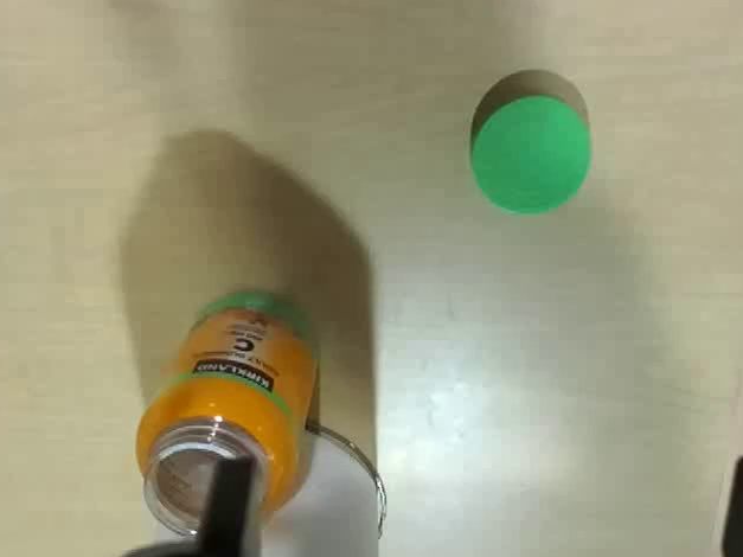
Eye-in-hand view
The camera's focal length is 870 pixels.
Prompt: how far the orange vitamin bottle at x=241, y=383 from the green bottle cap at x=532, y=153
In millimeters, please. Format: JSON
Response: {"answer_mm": 220}

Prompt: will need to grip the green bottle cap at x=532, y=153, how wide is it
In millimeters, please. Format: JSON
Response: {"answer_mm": 70}

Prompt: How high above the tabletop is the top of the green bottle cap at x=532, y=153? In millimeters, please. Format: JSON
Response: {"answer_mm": 17}

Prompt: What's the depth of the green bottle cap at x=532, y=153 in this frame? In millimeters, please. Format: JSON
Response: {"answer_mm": 512}

